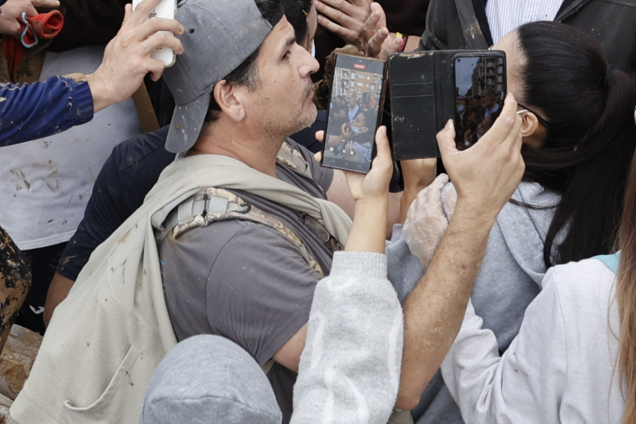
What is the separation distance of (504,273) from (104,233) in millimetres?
1100

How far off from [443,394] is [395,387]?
46 cm

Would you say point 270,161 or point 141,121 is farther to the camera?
point 141,121

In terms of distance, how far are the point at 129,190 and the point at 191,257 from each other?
756 millimetres

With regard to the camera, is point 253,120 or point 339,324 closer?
point 339,324

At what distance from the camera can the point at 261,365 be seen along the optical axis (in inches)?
85.3

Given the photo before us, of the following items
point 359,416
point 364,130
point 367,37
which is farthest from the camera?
point 367,37

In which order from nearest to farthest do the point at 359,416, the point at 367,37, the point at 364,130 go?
the point at 359,416, the point at 364,130, the point at 367,37

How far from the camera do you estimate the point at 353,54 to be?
9.35ft

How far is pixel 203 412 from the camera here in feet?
5.23

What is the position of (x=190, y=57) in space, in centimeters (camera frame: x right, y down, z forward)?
(-27, -33, 244)

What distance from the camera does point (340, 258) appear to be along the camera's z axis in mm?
2029

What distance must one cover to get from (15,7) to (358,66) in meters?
1.24

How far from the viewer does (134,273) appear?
2251mm

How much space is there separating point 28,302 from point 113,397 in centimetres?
176

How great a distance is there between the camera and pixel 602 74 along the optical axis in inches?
96.9

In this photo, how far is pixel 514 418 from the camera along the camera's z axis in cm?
224

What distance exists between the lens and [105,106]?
2.43 meters

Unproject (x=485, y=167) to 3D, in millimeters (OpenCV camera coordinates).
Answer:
(296, -81, 2125)

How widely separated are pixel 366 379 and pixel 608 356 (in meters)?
0.48

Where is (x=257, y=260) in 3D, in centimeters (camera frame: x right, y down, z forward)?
(-11, 9, 216)

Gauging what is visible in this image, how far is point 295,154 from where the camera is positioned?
2812 millimetres
